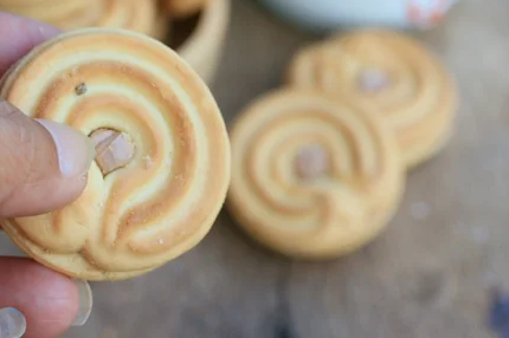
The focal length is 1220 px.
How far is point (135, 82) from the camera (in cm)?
24.4
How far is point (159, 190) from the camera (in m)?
0.242
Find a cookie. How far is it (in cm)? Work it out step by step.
Location: (130, 158)
Edge pixels: (107, 31), (140, 274)
Size in pixels = sqrt((140 - 107)^2 + (274 - 31)^2) = 245 px
True size: about 4.9 cm
Depth = focal length * true size / size in pixels = 1220 * 4.9 / 245 = 24.4 cm
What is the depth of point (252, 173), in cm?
34.8
